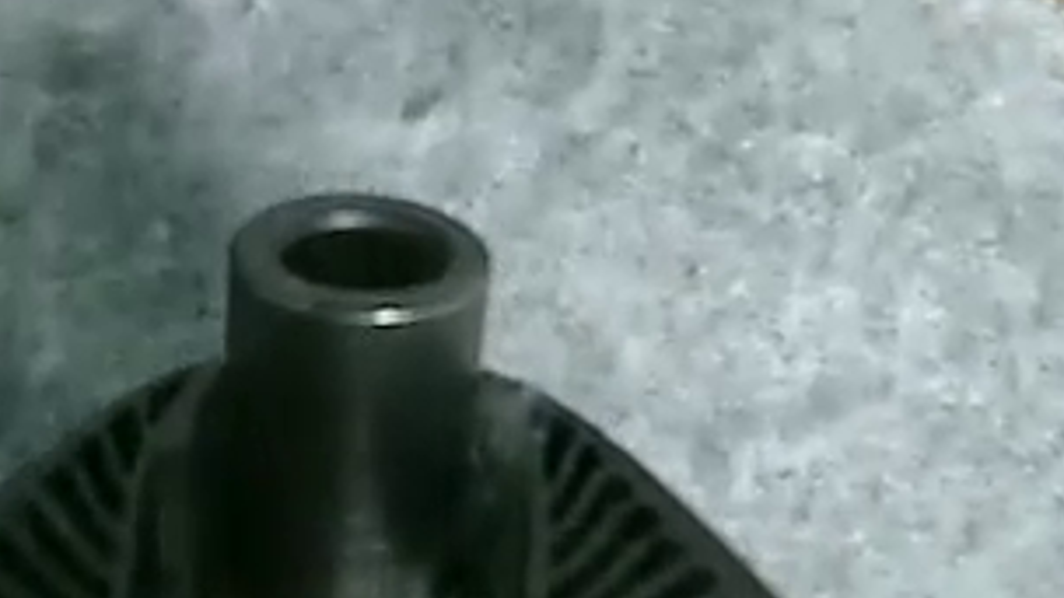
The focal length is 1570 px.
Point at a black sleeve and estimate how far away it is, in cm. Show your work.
Location: (358, 330)
Edges: (192, 446), (471, 466)
Size in pixels = sqrt((471 - 192)^2 + (466 - 446)^2) = 280 px
Actual size: about 2.1 cm
Distance = focal length * actual size / size in pixels = 1570 * 2.1 / 280 = 11.8 cm
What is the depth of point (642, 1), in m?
0.19
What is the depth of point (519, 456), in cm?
11.6
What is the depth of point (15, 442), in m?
0.15
